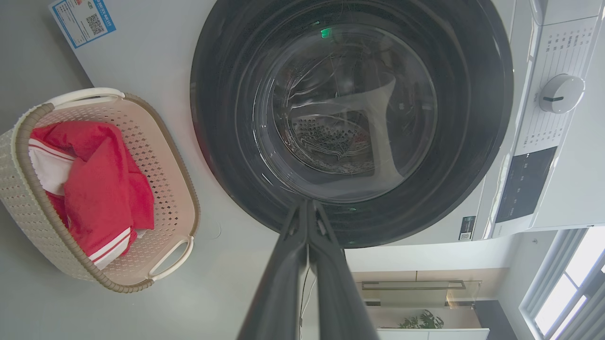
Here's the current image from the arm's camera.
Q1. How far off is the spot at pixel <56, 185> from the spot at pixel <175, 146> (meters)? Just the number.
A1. 0.177

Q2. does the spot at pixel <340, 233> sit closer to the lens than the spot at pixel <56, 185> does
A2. no

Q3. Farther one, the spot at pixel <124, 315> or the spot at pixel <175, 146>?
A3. spot at pixel <124, 315>

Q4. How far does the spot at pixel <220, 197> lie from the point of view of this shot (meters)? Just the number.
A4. 0.483

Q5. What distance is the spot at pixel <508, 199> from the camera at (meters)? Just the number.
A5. 0.439

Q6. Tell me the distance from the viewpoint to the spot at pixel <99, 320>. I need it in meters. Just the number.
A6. 0.424

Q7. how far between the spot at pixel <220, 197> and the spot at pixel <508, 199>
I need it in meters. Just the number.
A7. 0.575

